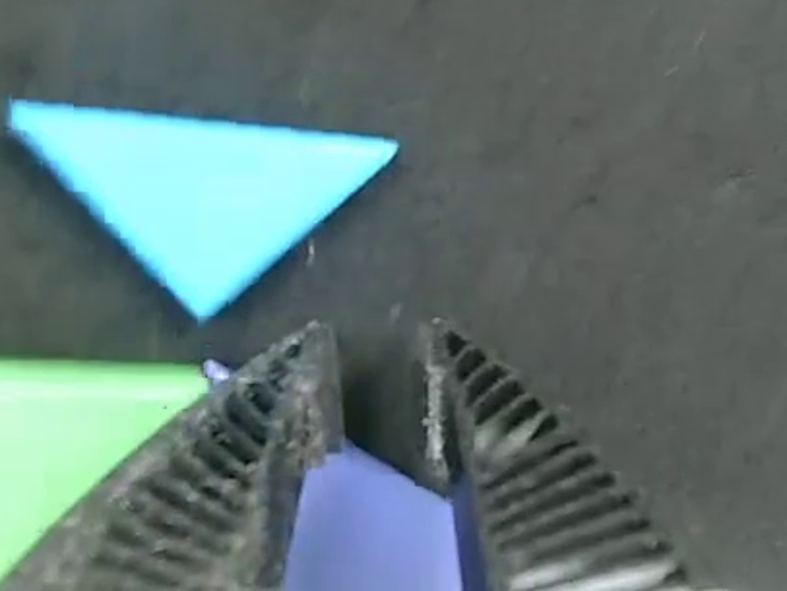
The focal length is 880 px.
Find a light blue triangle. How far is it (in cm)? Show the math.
Position in the image: (206, 196)
Opposite edges: (184, 305), (203, 120)
Apparent span = sqrt((203 - 184)^2 + (305 - 120)^2) = 186 px
Actual span: about 2.6 cm
Distance from the camera = focal length * actual span / apparent span = 880 * 2.6 / 186 = 12.3 cm
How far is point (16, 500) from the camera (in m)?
0.116
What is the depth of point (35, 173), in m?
0.117
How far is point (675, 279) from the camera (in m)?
0.147
